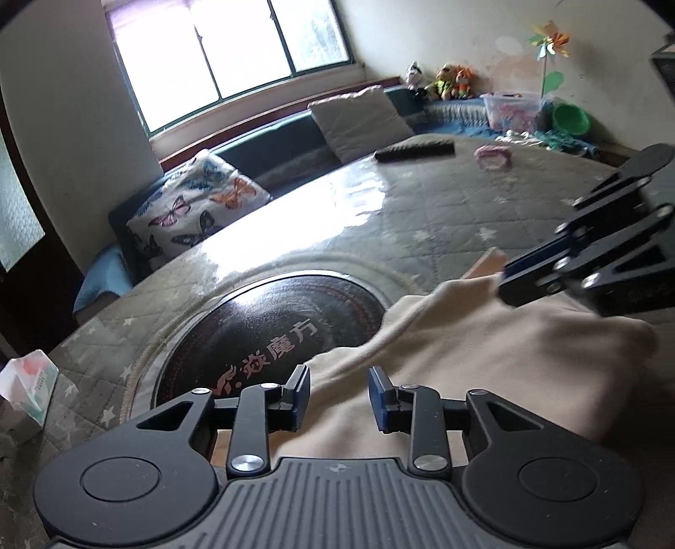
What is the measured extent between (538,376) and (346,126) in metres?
1.957

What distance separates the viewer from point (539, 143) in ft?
3.900

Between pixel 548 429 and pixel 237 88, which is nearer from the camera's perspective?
pixel 548 429

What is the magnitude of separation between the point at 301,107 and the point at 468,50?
52.54 inches

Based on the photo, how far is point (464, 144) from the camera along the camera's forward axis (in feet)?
1.799

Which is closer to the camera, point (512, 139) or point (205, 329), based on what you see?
point (205, 329)

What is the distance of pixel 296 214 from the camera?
465mm

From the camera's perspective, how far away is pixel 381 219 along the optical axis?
379mm

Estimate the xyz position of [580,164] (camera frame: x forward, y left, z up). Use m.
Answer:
(0.376, -0.401, 0.223)

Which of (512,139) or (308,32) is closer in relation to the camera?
(512,139)

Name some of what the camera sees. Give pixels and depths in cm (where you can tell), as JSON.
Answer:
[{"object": "round quilt-covered table", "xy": [422, 210], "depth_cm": 36.9}, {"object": "cream garment", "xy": [484, 359], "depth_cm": 17.3}, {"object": "pink hair tie", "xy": [493, 156]}, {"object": "dark remote", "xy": [416, 150], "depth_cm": 55.4}, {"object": "butterfly cushion", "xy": [198, 202], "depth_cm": 133.7}, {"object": "black round hotplate", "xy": [274, 320], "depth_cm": 28.5}]

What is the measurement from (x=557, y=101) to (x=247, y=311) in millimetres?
2011

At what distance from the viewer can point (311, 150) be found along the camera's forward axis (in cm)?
181.8

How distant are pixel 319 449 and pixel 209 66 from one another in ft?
9.244

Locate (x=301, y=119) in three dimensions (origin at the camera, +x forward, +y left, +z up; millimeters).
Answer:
(1714, 238, 1103)

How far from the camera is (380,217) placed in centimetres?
38.2

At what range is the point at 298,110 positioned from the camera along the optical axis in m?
2.090

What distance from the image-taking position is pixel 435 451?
64 mm
